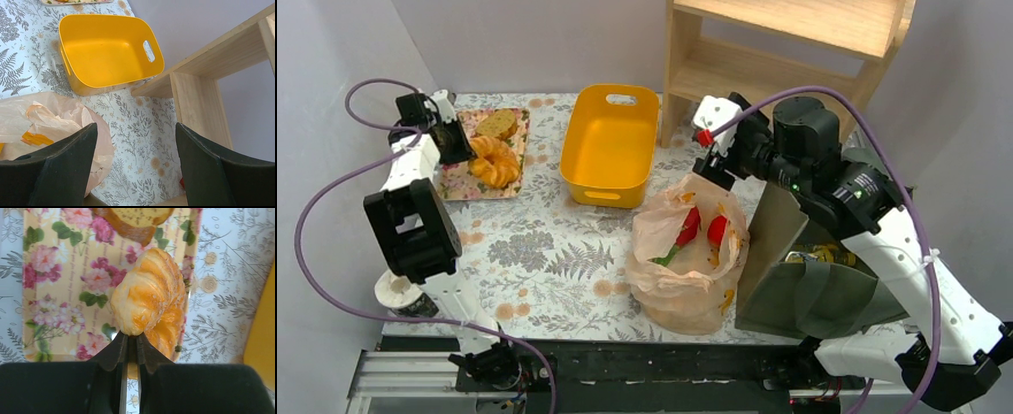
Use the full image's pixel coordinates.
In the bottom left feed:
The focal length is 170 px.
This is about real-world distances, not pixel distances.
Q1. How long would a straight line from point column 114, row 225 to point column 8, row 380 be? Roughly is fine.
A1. 9 in

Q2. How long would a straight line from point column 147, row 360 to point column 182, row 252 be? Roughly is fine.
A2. 8 in

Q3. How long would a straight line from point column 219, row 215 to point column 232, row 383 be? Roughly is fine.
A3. 11 in

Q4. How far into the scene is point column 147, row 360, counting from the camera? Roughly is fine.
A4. 3 in

